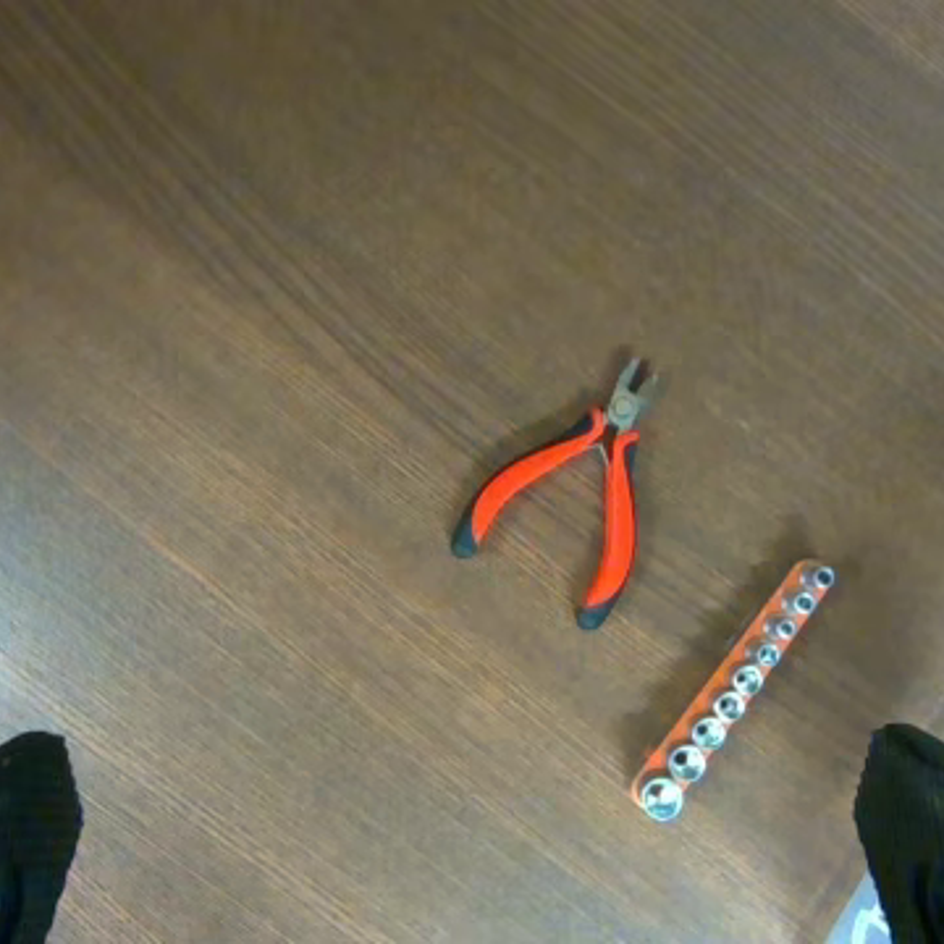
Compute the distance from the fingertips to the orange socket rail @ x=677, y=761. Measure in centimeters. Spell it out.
Twenty-six centimetres
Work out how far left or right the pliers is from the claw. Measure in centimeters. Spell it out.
Right: five centimetres
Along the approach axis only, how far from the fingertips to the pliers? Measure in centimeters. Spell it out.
Twenty-five centimetres
